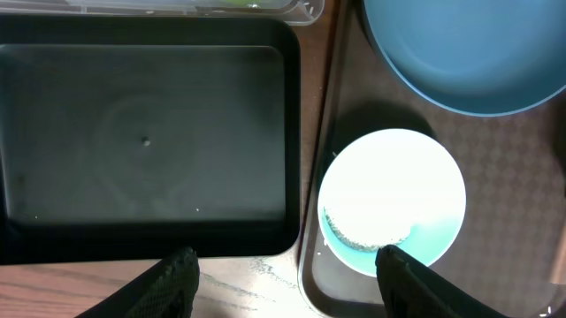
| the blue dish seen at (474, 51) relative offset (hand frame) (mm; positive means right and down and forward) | 176, -46, 212 |
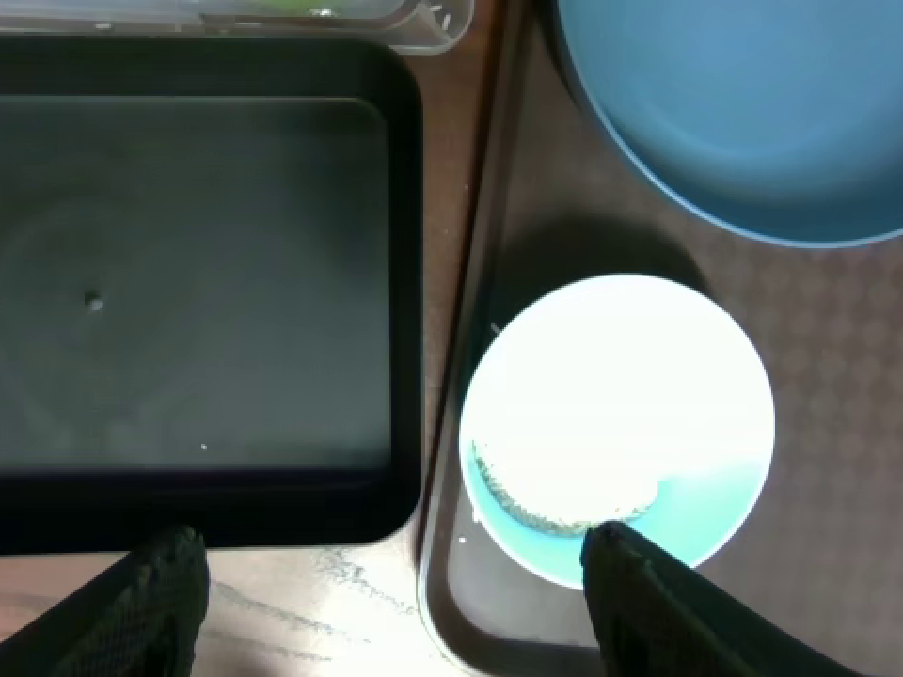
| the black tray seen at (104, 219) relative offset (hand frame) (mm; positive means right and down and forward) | -119, -6, 179 |
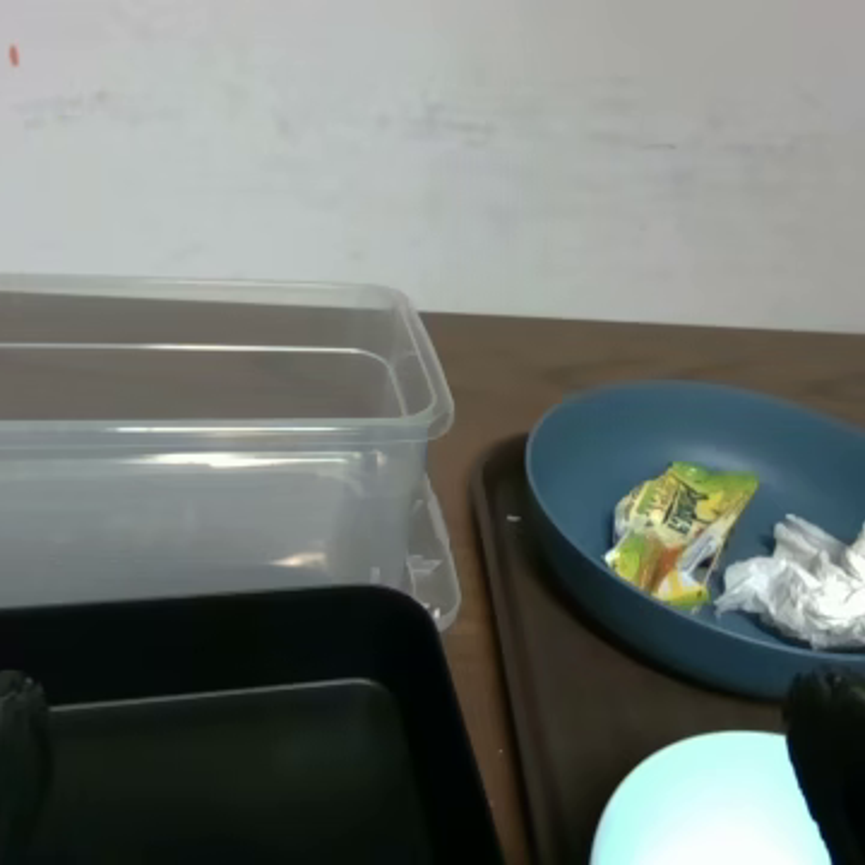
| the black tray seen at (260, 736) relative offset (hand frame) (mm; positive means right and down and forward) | -54, 146, 131 |
